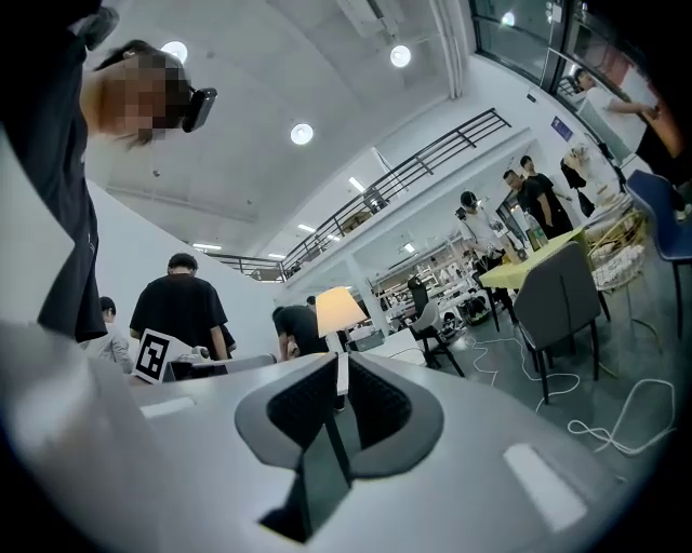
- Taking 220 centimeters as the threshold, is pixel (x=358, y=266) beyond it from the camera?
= yes
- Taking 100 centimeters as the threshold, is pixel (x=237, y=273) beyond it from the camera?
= yes
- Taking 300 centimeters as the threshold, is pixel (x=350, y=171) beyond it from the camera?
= yes
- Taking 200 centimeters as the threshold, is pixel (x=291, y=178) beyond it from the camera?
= yes
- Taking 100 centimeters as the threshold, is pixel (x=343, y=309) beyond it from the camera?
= no
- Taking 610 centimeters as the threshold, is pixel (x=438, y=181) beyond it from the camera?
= no
